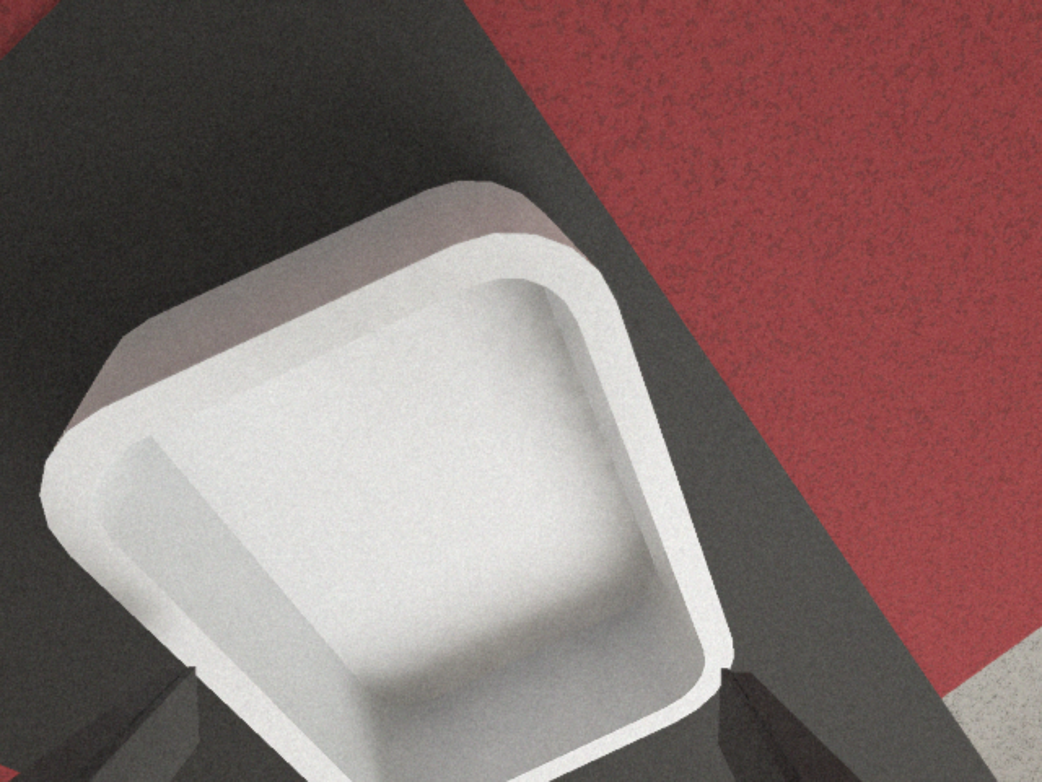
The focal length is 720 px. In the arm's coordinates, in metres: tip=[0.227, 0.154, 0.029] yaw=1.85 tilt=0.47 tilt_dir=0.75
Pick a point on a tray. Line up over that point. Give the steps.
Tray: pixel (402, 502)
Going straight down, the gripper lands at: (424, 510)
Error right in the picture ≈ -0.005 m
Error up in the picture ≈ 0.004 m
Picture right, in the arm's axes = (cos(yaw), sin(yaw)) = (cos(1.85), sin(1.85)) = (-0.276, 0.961)
Picture up, in the arm's axes = (-sin(yaw), cos(yaw)) = (-0.961, -0.276)
Move = error right * picture right + error up * picture up = -0.005 * (-0.276, 0.961) + 0.004 * (-0.961, -0.276) = (-0.002, -0.006) m
Goal = tip + move = (0.227, 0.154) + (-0.002, -0.006) = (0.225, 0.148) m
Length of the move = sqrt((-0.002)^2 + (-0.006)^2) = 0.006 m
Lined up before the move (within 0.02 m)? 0.006 < 0.02, so yes
